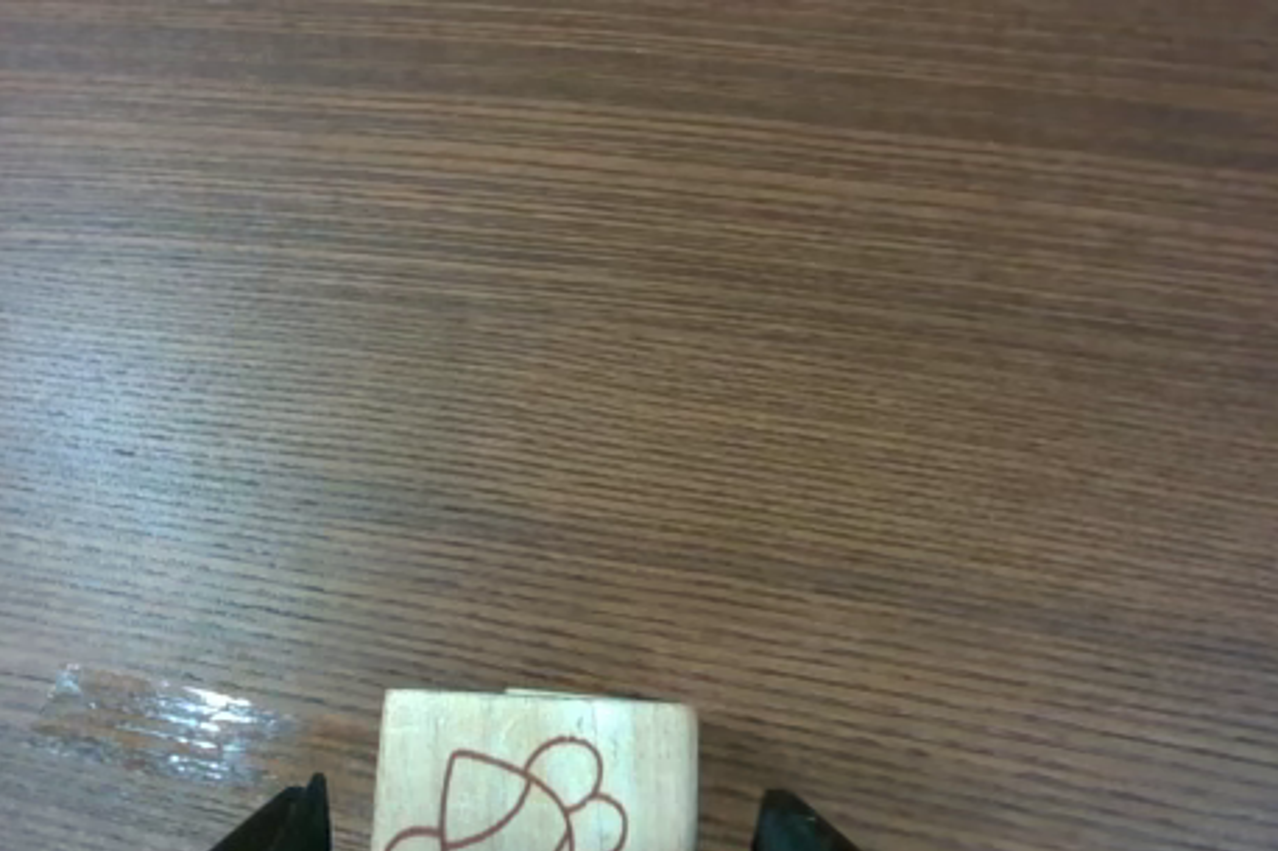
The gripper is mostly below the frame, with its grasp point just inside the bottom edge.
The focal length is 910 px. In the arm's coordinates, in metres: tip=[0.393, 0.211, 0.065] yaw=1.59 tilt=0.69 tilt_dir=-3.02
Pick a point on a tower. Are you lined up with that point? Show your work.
Tower: at (539, 768)
Where the gripper would land if lowered vertically: (536, 831)
Error right in the image: about 0.001 m
Error up in the image: about 0.007 m
Image right, in the arm's axes = (cos(yaw), sin(yaw)) = (cos(1.59), sin(1.59)) = (-0.019, 1.000)
Image up, in the arm's axes = (-sin(yaw), cos(yaw)) = (-1.000, -0.019)
Move = error right * image right + error up * image up = 0.001 * (-0.019, 1.000) + 0.007 * (-1.000, -0.019) = (-0.007, 0.001) m
New position = tip + move = (0.393, 0.211) + (-0.007, 0.001) = (0.386, 0.212) m
Length of the move = sqrt((-0.007)^2 + 0.001^2) = 0.007 m
Lined up (within 0.02 m)? 0.007 < 0.02, so yes
